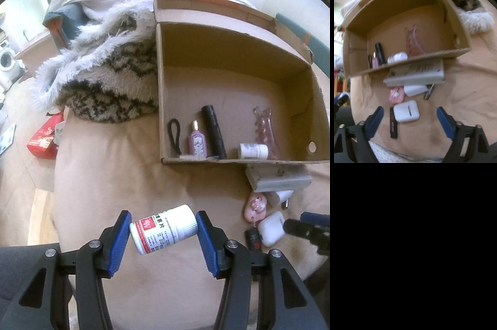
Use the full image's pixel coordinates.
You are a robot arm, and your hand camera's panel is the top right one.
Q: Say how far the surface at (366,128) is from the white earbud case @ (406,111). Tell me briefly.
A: The distance from the surface at (366,128) to the white earbud case @ (406,111) is 96 millimeters.
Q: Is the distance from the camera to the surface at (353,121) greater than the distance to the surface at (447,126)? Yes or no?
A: yes
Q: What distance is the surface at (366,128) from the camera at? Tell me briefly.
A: The camera is separated from the surface at (366,128) by 54 millimeters.
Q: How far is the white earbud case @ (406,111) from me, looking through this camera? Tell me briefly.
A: Along the camera's viewing axis, the white earbud case @ (406,111) is 144 millimeters out.
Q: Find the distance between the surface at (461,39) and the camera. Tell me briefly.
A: The camera is separated from the surface at (461,39) by 79 millimeters.
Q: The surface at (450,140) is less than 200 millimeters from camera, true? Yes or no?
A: yes
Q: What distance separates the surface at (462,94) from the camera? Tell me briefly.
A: Measured from the camera, the surface at (462,94) is 126 millimeters away.
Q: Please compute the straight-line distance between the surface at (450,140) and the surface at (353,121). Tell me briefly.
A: The straight-line distance between the surface at (450,140) and the surface at (353,121) is 412 millimeters.
